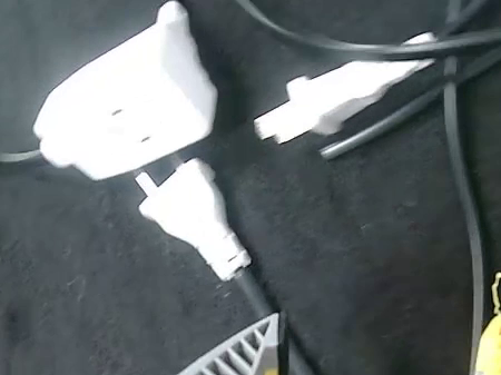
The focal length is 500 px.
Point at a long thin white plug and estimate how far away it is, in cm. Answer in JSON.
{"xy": [337, 91], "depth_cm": 14.7}
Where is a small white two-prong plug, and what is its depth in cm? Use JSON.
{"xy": [193, 214], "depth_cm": 16.6}
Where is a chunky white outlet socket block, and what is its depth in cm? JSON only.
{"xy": [126, 97], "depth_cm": 15.4}
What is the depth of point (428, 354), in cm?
14.2
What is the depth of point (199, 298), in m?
0.17
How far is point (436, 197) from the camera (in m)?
0.15
